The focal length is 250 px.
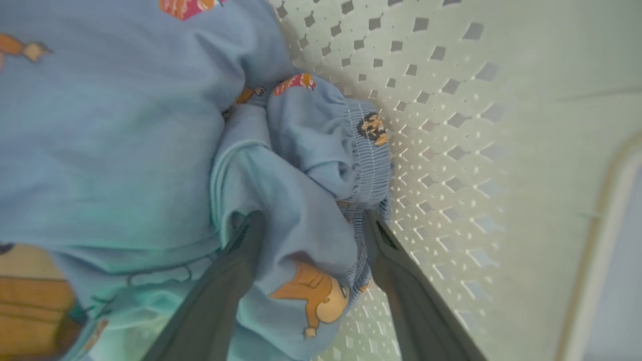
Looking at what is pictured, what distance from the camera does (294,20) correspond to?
0.461ft

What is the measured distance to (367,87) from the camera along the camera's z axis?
5.58 inches

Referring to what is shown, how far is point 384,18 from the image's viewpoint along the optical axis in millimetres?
113
